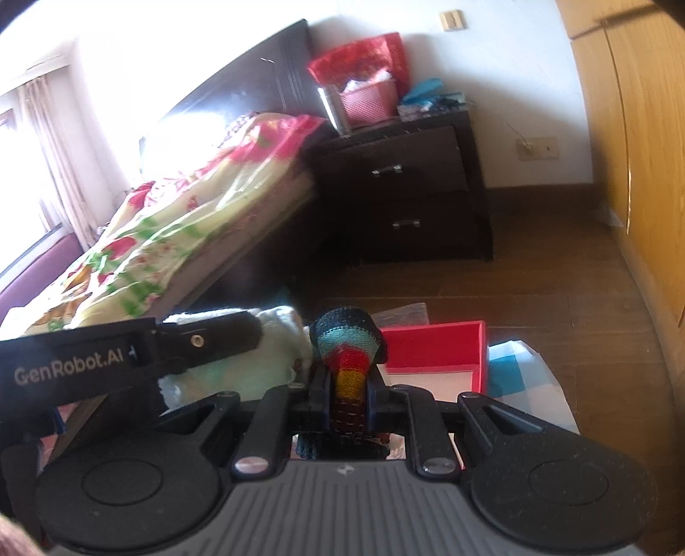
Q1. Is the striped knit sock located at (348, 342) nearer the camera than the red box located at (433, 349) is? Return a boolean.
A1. True

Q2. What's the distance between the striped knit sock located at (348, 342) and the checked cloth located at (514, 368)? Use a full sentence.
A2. A string stretched from the striped knit sock located at (348, 342) to the checked cloth located at (514, 368) would measure 28.8 cm.

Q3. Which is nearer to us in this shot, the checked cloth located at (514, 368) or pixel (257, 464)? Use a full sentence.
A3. Measured from the camera, the closer of the checked cloth located at (514, 368) and pixel (257, 464) is pixel (257, 464).

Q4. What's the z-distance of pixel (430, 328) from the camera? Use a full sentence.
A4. Looking through the camera, pixel (430, 328) is about 34.2 cm away.

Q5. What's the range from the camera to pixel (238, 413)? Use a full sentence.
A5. The depth of pixel (238, 413) is 8.2 cm.

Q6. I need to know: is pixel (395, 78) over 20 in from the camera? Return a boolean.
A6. True

